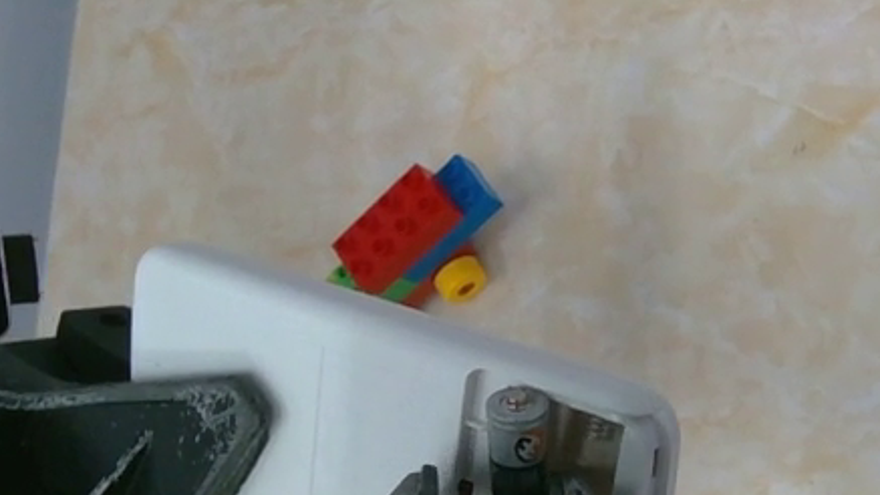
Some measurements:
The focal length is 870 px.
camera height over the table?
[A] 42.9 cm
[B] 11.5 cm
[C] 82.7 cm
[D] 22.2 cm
A
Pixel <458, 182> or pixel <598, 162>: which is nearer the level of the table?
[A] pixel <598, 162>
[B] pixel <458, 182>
A
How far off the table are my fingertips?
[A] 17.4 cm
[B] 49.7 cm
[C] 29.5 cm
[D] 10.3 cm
C
